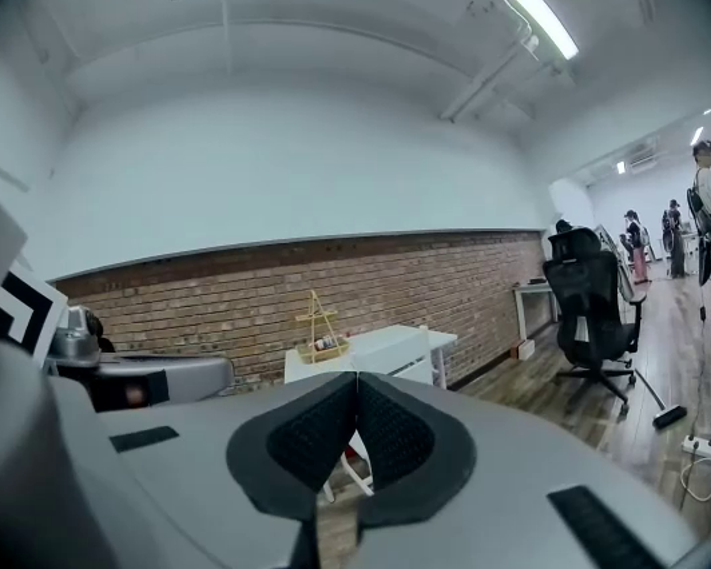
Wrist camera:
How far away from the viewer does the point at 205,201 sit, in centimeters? approx. 103.2 centimeters
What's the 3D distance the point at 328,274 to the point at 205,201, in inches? approx. 36.5 inches
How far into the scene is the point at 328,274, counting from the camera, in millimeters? approx. 1362 millimeters
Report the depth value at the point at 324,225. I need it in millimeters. approx. 1251 millimeters
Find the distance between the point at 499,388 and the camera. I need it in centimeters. approx. 144.0 centimeters
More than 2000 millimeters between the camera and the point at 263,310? no
